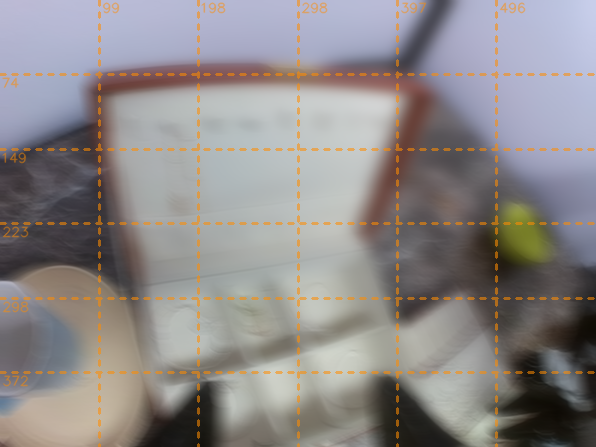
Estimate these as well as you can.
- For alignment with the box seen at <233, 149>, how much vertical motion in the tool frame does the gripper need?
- 0.047 m up
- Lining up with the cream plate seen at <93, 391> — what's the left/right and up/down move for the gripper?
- 0.189 m left, 0.152 m down
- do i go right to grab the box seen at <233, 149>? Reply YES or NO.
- NO
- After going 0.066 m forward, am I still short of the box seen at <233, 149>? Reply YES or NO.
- YES
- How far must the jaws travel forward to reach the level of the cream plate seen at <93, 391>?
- 0.086 m
